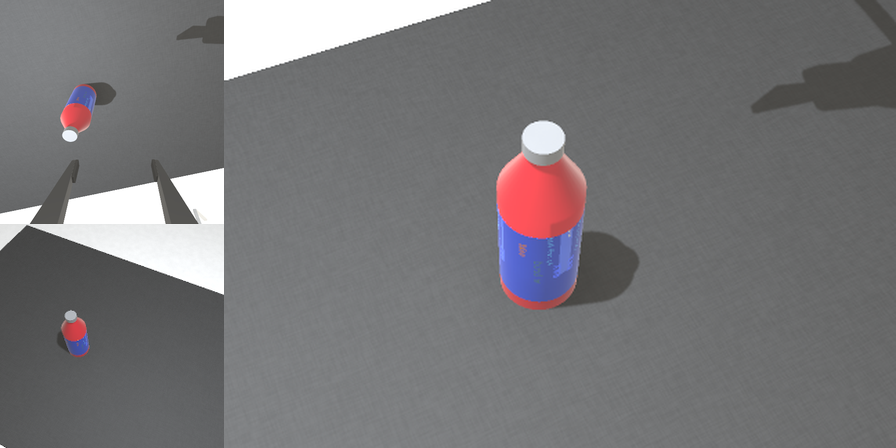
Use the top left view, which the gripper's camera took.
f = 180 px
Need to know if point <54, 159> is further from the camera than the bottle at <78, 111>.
Yes.

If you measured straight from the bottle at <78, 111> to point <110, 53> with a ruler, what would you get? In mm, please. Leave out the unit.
183

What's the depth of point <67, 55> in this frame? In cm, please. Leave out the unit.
48.9

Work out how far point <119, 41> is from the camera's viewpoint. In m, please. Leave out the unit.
0.465

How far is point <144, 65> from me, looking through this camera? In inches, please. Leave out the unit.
19.4

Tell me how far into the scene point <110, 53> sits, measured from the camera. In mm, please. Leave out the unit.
481

